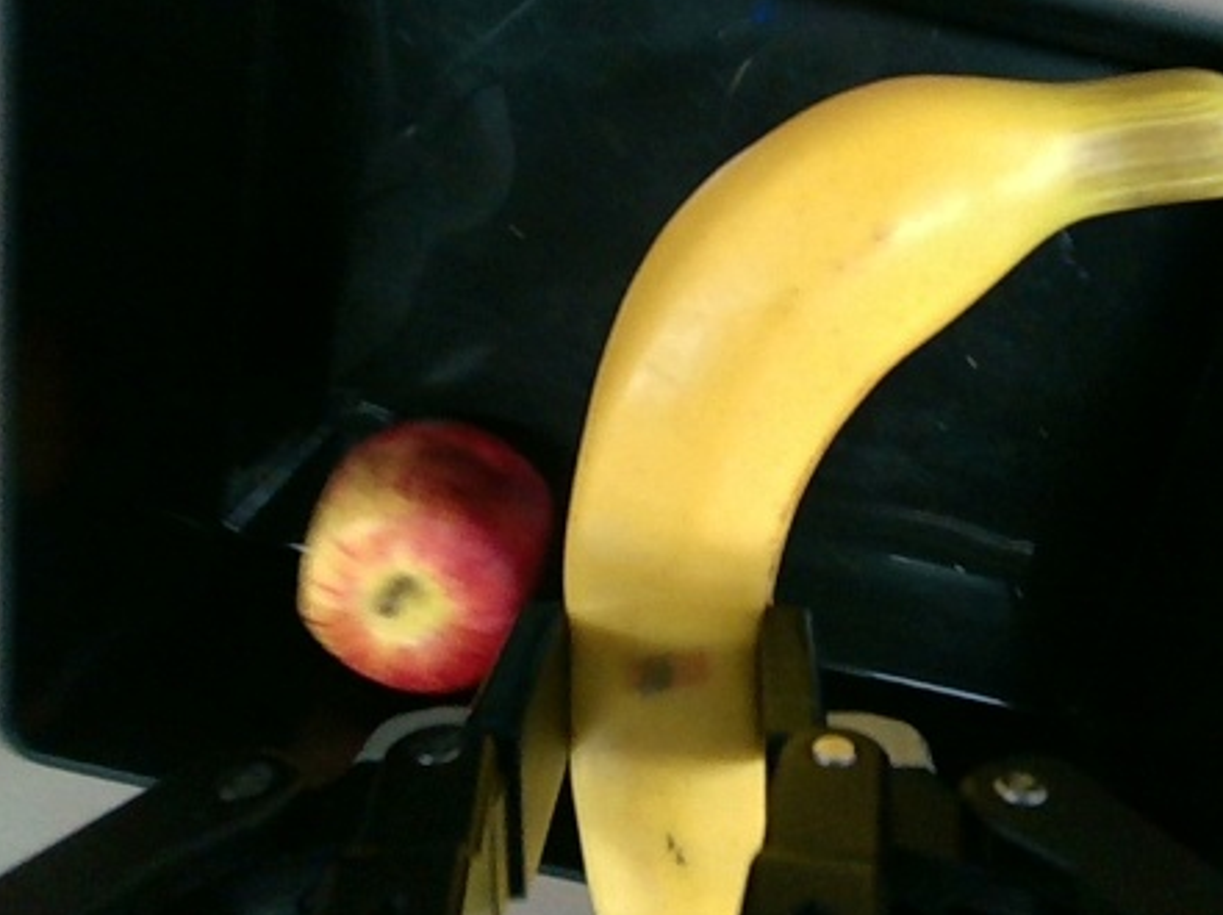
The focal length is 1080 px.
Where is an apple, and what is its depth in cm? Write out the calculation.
Pixel: (434, 517)
Edge pixels: (360, 673), (482, 430)
Apparent size = sqrt((482 - 360)^2 + (673 - 430)^2) = 272 px
True size ≈ 7.5 cm
Depth = focal length * true size / apparent size = 1080 * 7.5 / 272 = 29.8 cm
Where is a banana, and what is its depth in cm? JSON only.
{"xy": [847, 234], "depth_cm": 14.1}
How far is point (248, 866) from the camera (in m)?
0.103
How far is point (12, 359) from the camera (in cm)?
24.7
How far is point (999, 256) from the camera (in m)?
0.149
